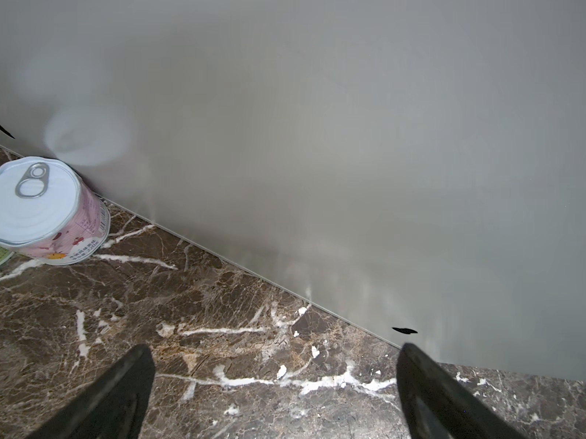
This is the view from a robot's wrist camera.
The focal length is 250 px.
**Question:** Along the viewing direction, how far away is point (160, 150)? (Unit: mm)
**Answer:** 134 mm

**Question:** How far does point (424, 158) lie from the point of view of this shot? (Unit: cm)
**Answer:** 8.0 cm

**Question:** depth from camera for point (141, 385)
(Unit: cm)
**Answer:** 8.2 cm

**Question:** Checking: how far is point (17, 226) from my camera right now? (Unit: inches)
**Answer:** 6.9 in

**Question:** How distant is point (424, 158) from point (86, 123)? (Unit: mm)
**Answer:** 178 mm

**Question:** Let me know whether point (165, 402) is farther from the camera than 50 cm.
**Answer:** no

